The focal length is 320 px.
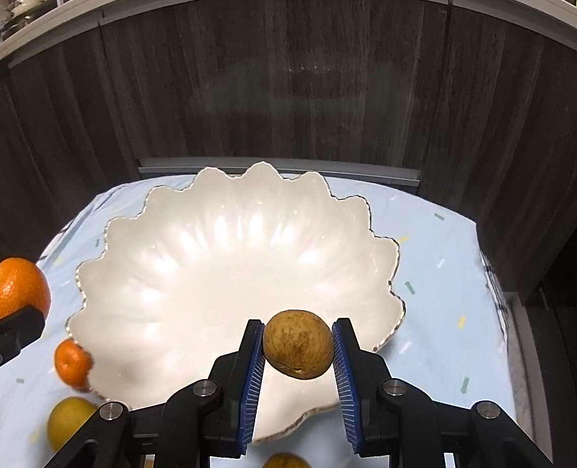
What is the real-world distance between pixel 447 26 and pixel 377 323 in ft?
1.438

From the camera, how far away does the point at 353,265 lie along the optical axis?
0.284 metres

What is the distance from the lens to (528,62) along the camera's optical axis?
0.344 m

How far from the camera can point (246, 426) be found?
0.070m

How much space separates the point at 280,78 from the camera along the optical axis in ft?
1.546

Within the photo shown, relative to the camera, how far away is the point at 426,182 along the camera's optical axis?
0.556 metres

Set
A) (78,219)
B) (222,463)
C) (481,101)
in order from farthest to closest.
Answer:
(481,101)
(78,219)
(222,463)

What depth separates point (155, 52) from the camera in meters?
0.454

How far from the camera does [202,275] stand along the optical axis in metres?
0.321

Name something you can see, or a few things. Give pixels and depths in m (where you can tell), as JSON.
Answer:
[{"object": "small brown round fruit", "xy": [298, 343], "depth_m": 0.103}, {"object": "mandarin", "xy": [16, 289]}]

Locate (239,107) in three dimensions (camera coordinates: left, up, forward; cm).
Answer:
(8.7, 22.3, 51.9)

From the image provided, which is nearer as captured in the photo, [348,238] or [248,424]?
[248,424]

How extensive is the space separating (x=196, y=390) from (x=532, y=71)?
600 mm

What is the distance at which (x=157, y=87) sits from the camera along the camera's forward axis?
1.653ft

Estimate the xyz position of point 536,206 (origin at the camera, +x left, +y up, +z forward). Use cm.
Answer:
(-53.4, 6.5, 52.6)

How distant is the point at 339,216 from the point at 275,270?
0.277ft

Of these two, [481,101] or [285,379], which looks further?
[481,101]

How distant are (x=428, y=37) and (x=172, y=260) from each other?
1.551ft
